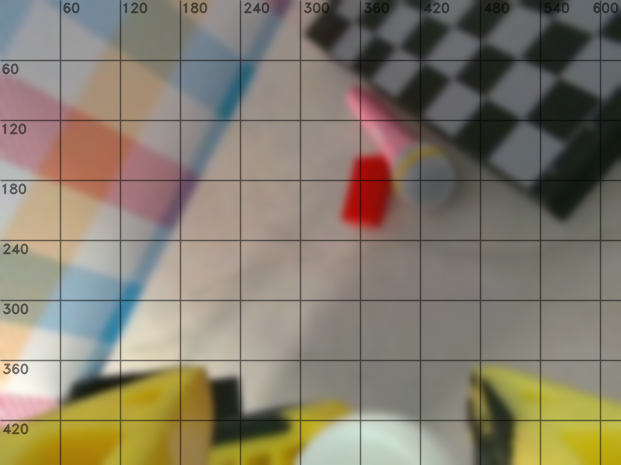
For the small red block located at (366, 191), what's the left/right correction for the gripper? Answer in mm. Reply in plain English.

I need to move sideways to line up with the small red block located at (366, 191), and the move is 30 millimeters to the right.

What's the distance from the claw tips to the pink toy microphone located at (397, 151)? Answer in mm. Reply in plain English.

Straight-line range from the fingertips to the pink toy microphone located at (397, 151): 377 millimeters.

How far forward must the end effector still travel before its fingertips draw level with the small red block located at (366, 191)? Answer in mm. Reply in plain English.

The forward distance from the fingertips along the approach axis to the small red block located at (366, 191) is 368 millimeters.

